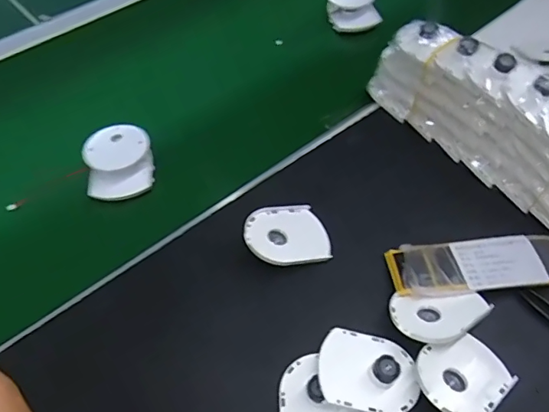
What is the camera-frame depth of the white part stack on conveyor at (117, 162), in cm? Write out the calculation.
Edge pixels: (117, 124), (117, 201)
Actual size parallel to the image plane: about 8.0 cm
Size in pixels = 201 - 124 = 77 px
Focal length: about 490 px
Depth = focal length * actual size / size in pixels = 490 * 8.0 / 77 = 50.9 cm
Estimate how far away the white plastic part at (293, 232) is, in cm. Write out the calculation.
Edge pixels: (243, 236), (329, 237)
Actual size parallel to the image plane: about 7.7 cm
Size in pixels = sqrt((329 - 243)^2 + (237 - 236)^2) = 86 px
Depth = focal length * actual size / size in pixels = 490 * 7.7 / 86 = 43.9 cm
